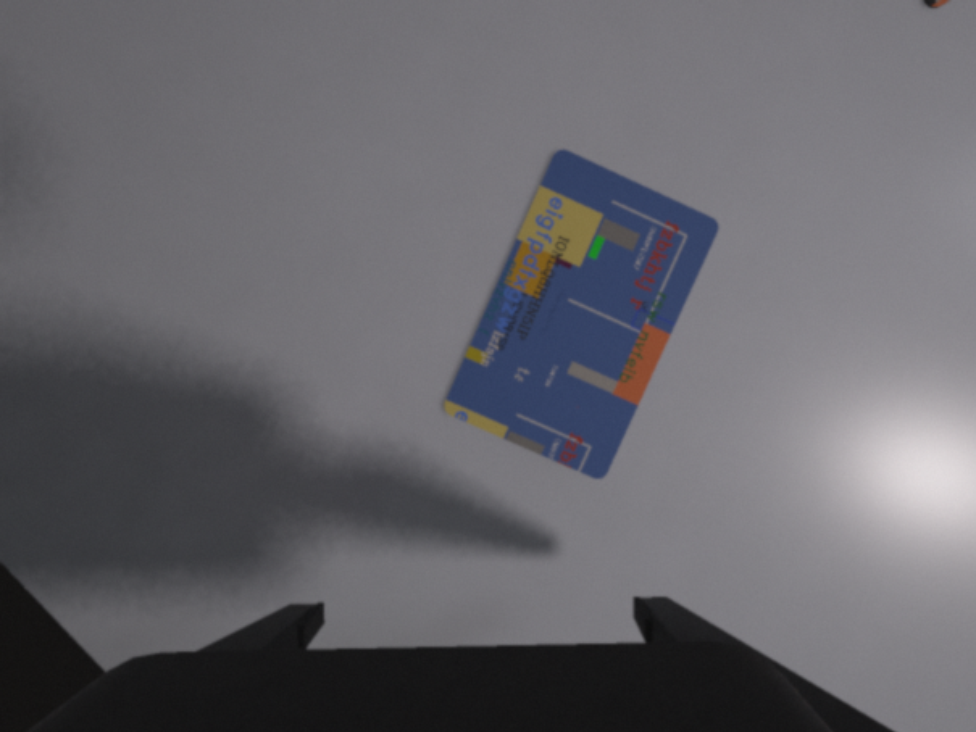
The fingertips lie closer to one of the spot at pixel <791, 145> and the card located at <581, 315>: the card located at <581, 315>.
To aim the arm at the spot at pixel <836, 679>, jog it 11.1 cm to the right and 3.6 cm down.
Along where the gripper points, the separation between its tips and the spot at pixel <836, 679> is 3.2 cm.
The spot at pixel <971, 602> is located 15.7 cm from the end effector's fingertips.
